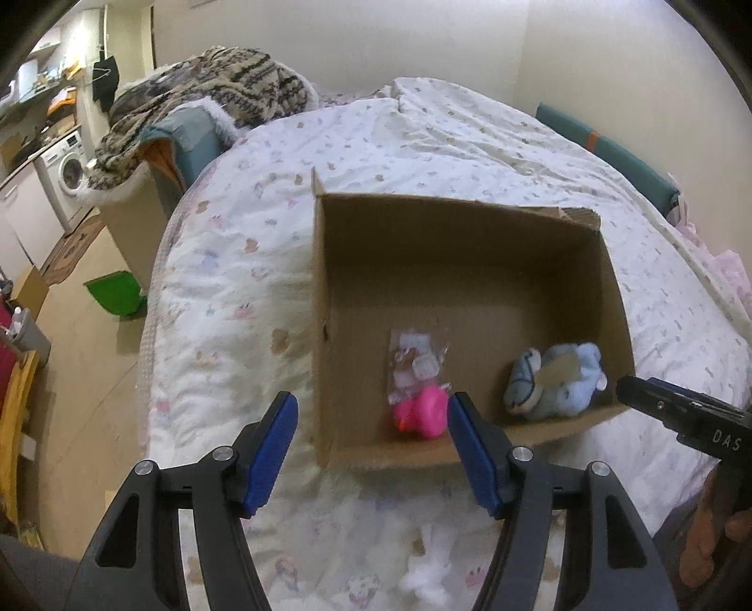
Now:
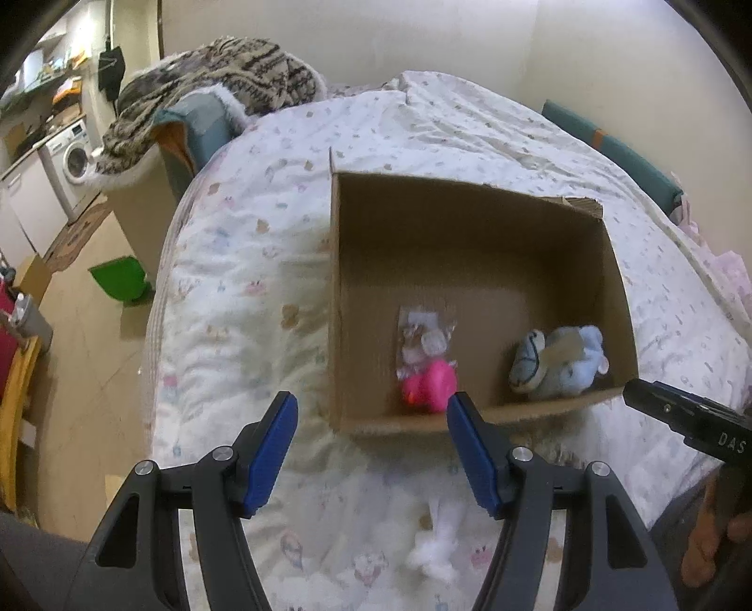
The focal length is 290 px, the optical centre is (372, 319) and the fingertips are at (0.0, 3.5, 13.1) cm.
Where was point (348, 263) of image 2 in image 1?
[337, 285]
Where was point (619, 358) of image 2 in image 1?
[618, 374]
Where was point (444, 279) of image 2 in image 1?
[436, 299]
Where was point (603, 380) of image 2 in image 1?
[601, 397]
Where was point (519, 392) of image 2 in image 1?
[514, 413]
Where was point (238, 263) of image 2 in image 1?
[227, 285]
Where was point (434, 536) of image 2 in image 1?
[427, 560]
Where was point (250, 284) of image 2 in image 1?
[239, 307]
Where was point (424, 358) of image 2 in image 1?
[416, 382]
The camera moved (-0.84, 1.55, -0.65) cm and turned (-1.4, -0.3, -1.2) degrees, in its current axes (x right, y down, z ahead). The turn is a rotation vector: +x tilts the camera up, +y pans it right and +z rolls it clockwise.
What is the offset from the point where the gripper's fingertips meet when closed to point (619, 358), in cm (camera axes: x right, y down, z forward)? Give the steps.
Same point in image 1: (618, 374)
Lens distortion: too large to triangulate
Depth: about 20.9 cm
Right of the camera: about 24.8 cm
Down from the camera: about 3.9 cm
From the fingertips = (right, down, depth) - fingertips = (24.8, 3.9, 20.9) - (0.0, 3.5, 13.1) = (24.8, 0.4, 7.8) cm
Between the fingers? no
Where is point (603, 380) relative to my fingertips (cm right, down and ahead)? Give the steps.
Same point in image 1: (601, 397)
Lens distortion: too large to triangulate
Depth: about 23.0 cm
Right of the camera: about 24.6 cm
Down from the camera: about 6.5 cm
From the fingertips = (right, down, depth) - fingertips = (24.6, 6.5, 23.0) - (0.0, 3.5, 13.1) = (24.6, 3.0, 9.9) cm
Between the fingers? no
